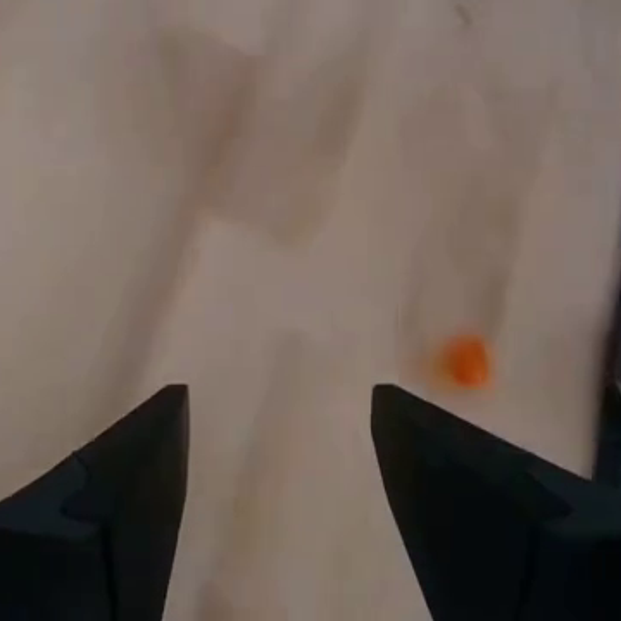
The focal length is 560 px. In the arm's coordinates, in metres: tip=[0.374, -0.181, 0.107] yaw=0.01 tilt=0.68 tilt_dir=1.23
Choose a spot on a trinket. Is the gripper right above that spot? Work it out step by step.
Trinket: pixel (468, 359)
Going straight down, the gripper lands at: (187, 445)
Error right in the picture ≈ 0.120 m
Error up in the picture ≈ 0.037 m
Picture right, in the arm's axes = (cos(yaw), sin(yaw)) = (cos(0.01), sin(0.01)) = (1.000, 0.010)
Picture up, in the arm's axes = (-sin(yaw), cos(yaw)) = (-0.010, 1.000)
Move = error right × picture right + error up × picture up = 0.120 × (1.000, 0.010) + 0.037 × (-0.010, 1.000) = (0.120, 0.038) m
Goal = tip + move = (0.374, -0.181) + (0.120, 0.038) = (0.494, -0.143) m
Distance to move = √(0.120² + 0.038²) = 0.126 m
Lined up (within 0.02 m)? 0.126 ≥ 0.02, so no
